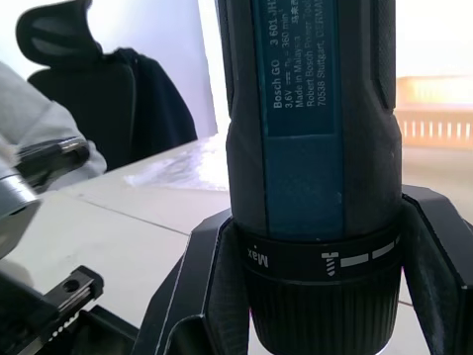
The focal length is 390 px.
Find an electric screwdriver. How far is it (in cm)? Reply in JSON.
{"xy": [308, 18], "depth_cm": 6.5}
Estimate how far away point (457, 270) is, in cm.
6.2
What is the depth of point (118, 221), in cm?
45.7
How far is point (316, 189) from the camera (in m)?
0.072
